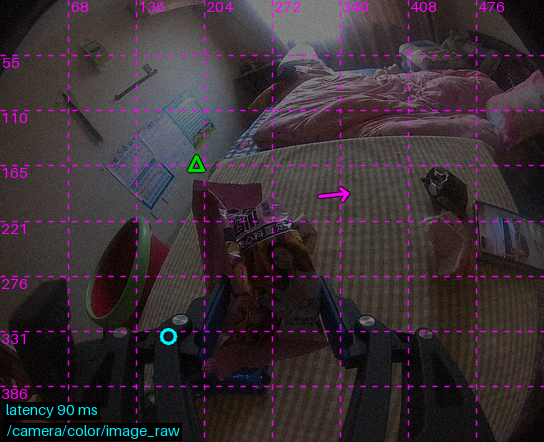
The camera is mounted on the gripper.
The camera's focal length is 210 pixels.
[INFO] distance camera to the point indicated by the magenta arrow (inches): 10
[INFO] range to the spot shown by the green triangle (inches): 77
